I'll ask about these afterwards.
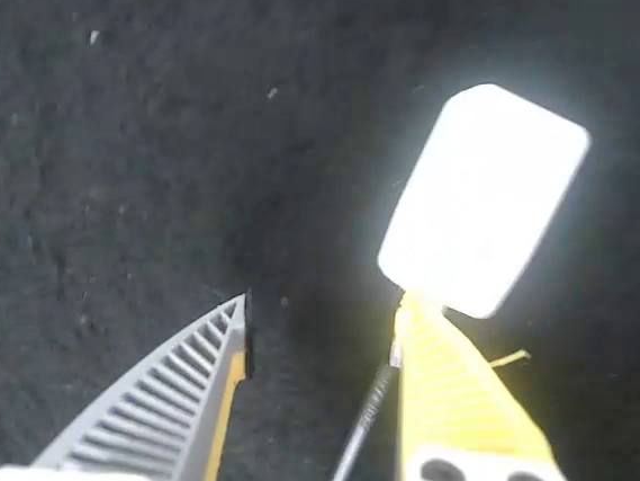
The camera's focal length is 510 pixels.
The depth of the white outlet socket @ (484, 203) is twelve centimetres.
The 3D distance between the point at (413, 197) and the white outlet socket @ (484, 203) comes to two centimetres.
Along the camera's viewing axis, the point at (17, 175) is fourteen centimetres out.
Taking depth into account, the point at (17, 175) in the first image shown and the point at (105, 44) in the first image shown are four centimetres apart.
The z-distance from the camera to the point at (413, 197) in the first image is thirteen centimetres.
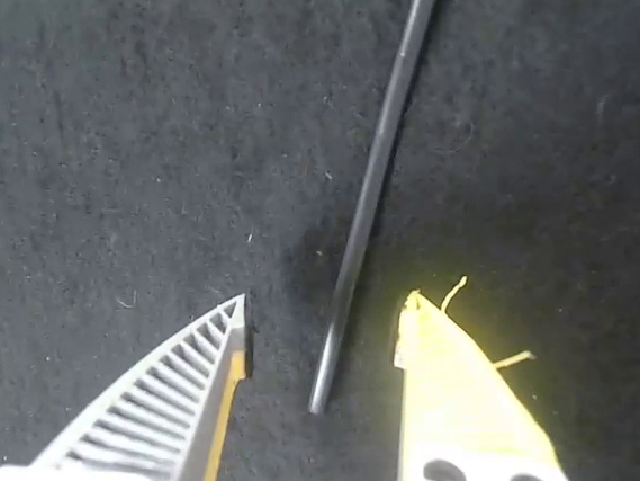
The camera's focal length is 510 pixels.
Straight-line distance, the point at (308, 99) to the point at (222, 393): eight centimetres.
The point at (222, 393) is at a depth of ten centimetres.
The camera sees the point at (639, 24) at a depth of ten centimetres.
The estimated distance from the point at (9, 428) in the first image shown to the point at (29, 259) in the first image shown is five centimetres.
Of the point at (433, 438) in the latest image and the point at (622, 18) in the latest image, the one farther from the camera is the point at (622, 18) in the latest image.
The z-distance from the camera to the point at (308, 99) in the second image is thirteen centimetres.
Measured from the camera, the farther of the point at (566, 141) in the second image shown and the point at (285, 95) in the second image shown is the point at (285, 95) in the second image shown.
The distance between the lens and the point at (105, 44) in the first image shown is fourteen centimetres.
